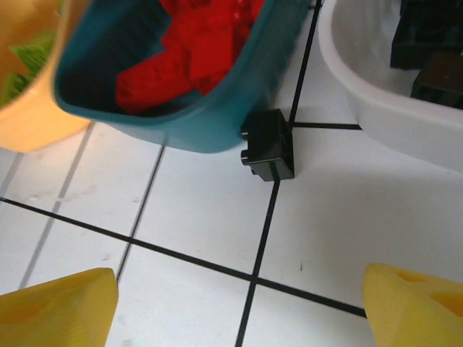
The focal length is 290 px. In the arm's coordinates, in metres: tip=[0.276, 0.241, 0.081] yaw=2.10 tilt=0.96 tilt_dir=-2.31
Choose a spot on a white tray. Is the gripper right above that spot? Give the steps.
White tray: at (383, 108)
Spot straight below the gripper: (291, 291)
Gap right in the picture ~ 0.056 m
Gap up in the picture ~ 0.058 m
Picture right, in the arm's axes = (cos(yaw), sin(yaw)) = (cos(2.10), sin(2.10)) = (-0.505, 0.863)
Picture up, in the arm's axes = (-sin(yaw), cos(yaw)) = (-0.863, -0.505)
Move = gap right * picture right + gap up * picture up = 0.056 * (-0.505, 0.863) + 0.058 * (-0.863, -0.505) = (-0.078, 0.019) m
Goal = tip + move = (0.276, 0.241) + (-0.078, 0.019) = (0.198, 0.260) m
Distance to move = sqrt((-0.078)**2 + 0.019**2) = 0.080 m
Lined up (within 0.02 m)? 0.080 >= 0.02, so no
